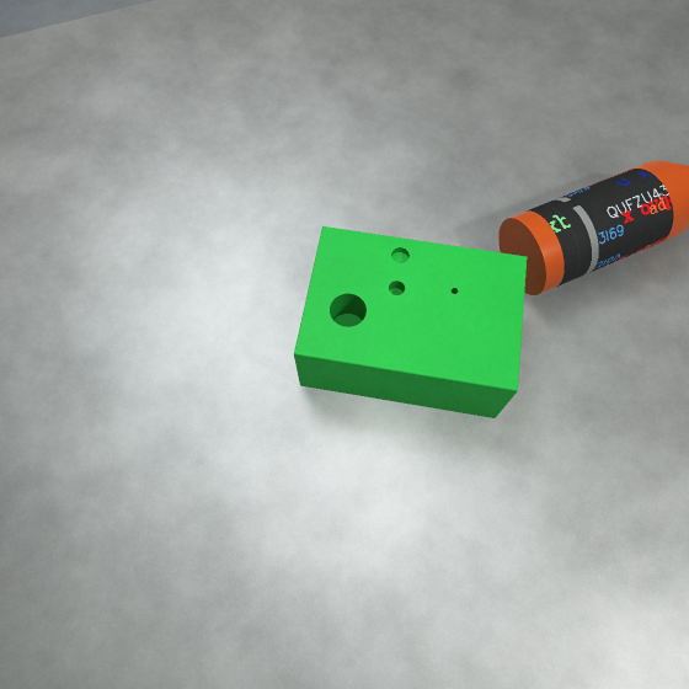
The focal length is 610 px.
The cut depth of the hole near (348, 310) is 1.2 inches.
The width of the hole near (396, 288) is 0.4 inches.
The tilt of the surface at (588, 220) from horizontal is 11 deg.
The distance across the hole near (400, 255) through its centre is 0.5 inches.
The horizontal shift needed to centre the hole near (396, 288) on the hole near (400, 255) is 1.0 inches.
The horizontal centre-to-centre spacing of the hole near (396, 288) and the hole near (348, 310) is 1.4 inches.
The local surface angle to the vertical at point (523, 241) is 0 deg.
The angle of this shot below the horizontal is 67 deg.
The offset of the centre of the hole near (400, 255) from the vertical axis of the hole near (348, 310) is 2.2 inches.
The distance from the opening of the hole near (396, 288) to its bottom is 0.4 inches.
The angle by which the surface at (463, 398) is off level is 90 deg.
